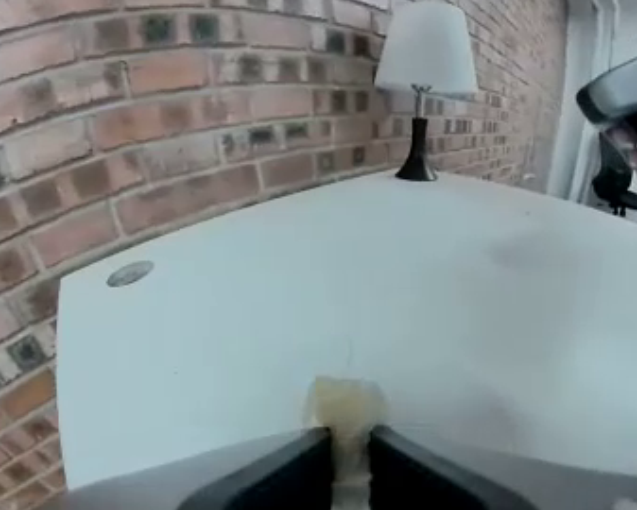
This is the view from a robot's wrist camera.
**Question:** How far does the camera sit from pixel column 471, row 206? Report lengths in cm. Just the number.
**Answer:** 44.6

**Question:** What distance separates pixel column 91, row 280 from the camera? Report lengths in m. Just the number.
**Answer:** 0.313

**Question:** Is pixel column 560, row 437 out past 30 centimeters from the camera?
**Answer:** nope

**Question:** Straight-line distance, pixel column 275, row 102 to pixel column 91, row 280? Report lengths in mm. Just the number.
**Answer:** 396

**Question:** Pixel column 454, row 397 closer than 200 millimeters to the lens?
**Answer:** yep

